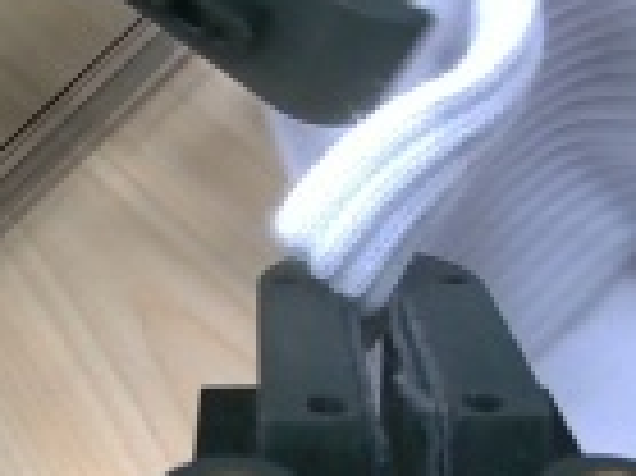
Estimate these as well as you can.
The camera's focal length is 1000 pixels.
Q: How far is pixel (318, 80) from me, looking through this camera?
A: It's roughly 5.3 in from the lens.
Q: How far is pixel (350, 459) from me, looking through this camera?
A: It's roughly 3.0 in from the lens.
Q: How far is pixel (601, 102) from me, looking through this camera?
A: It's roughly 5.0 in from the lens.
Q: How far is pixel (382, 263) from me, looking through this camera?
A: It's roughly 3.9 in from the lens.
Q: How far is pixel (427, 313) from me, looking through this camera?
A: It's roughly 3.6 in from the lens.
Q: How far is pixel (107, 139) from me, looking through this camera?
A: It's roughly 8.5 in from the lens.
